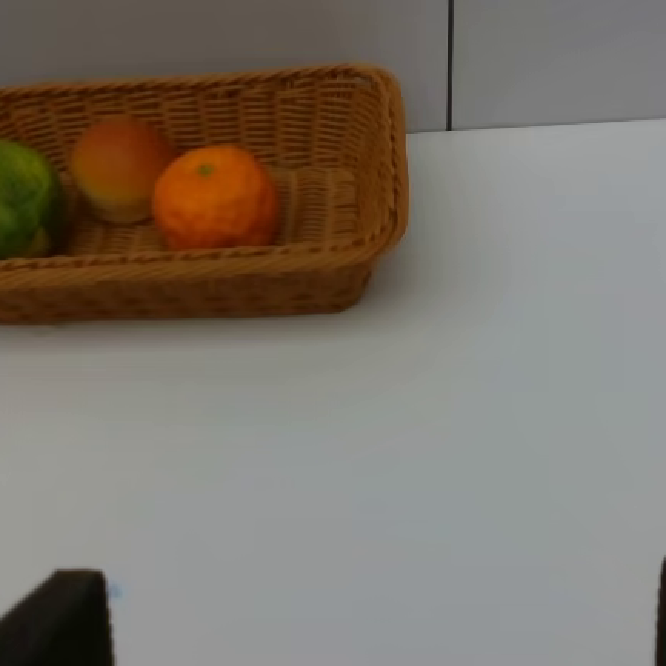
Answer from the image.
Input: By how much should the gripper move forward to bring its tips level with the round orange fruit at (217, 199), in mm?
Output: 434 mm
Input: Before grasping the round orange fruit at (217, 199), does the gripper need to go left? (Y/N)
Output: Y
